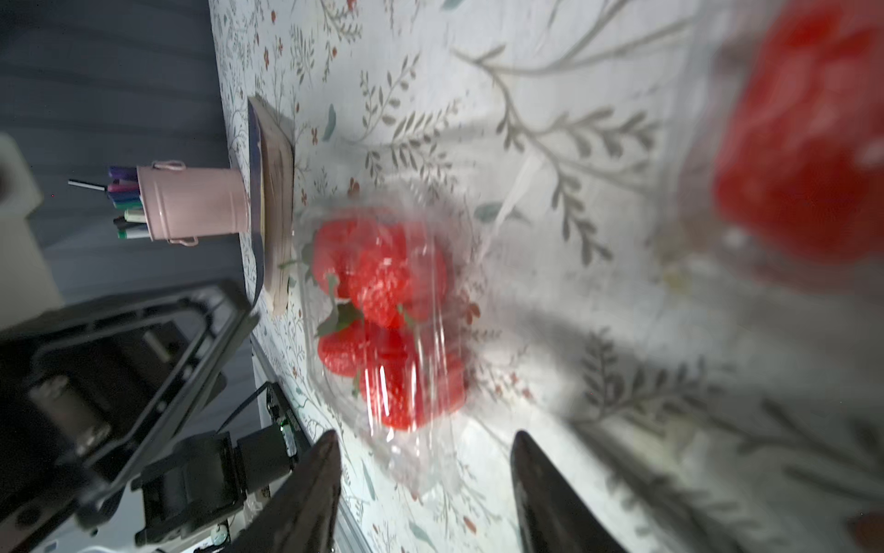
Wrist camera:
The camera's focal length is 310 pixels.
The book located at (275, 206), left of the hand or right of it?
Looks like left.
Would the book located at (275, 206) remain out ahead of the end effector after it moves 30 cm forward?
no
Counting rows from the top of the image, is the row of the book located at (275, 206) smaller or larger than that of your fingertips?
The row number is smaller for the book located at (275, 206).
